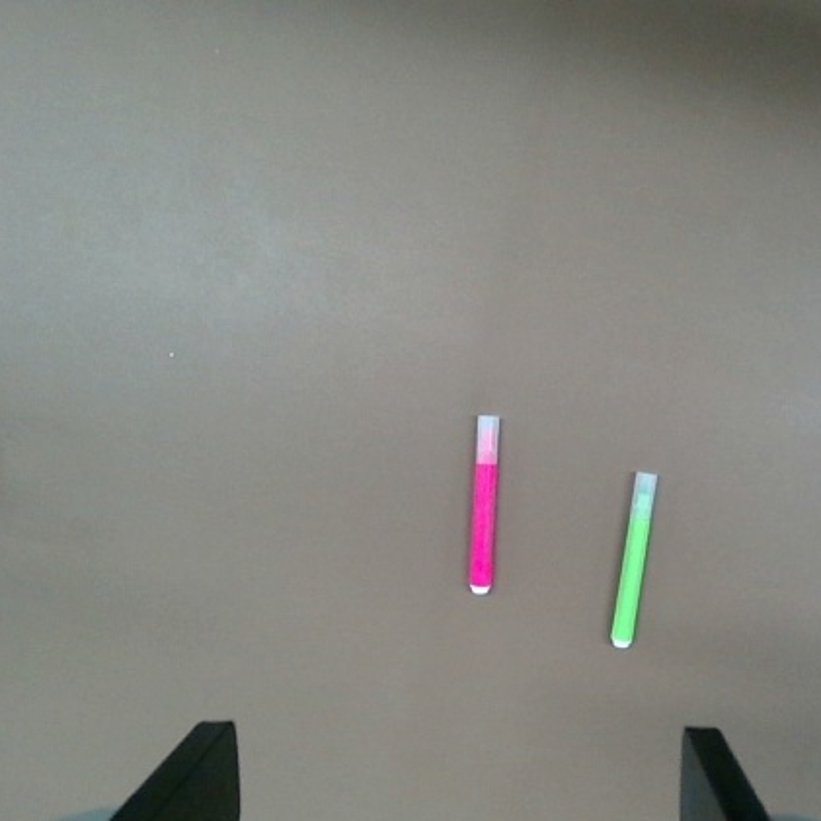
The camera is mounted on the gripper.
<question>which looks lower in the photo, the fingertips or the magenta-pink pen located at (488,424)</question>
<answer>The fingertips.</answer>
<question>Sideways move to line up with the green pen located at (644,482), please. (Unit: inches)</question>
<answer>Right 4.2in.</answer>
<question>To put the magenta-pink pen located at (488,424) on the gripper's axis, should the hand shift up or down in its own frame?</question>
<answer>Up.</answer>
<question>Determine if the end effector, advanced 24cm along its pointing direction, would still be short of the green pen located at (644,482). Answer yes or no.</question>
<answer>Yes.</answer>
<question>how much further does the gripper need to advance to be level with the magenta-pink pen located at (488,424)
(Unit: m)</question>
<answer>0.401m.</answer>
